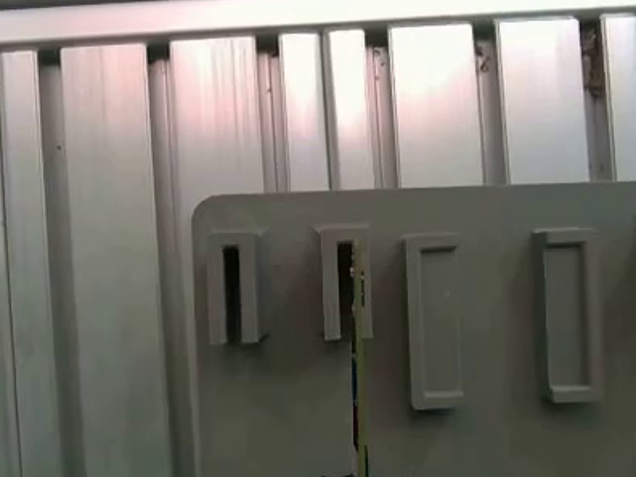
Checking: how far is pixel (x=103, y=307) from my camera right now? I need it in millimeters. 228 mm
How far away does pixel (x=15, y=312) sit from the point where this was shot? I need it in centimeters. 22.8 cm
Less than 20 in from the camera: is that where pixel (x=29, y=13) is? Yes
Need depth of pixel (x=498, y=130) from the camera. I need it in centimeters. 23.4 cm
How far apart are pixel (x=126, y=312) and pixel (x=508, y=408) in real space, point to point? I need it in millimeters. 140 mm
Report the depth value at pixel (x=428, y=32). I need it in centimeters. 23.4 cm
